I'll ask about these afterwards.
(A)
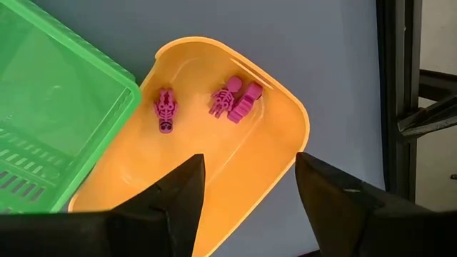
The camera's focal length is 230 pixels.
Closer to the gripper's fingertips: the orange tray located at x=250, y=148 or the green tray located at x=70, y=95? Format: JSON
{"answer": "orange tray"}

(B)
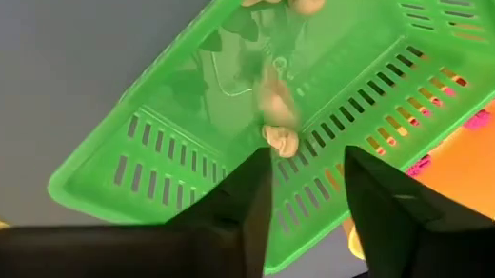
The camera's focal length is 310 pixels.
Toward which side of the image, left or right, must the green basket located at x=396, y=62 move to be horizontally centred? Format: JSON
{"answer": "left"}

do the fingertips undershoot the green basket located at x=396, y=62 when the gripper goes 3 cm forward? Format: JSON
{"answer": true}

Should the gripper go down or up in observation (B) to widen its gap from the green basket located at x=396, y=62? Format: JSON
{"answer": "down"}

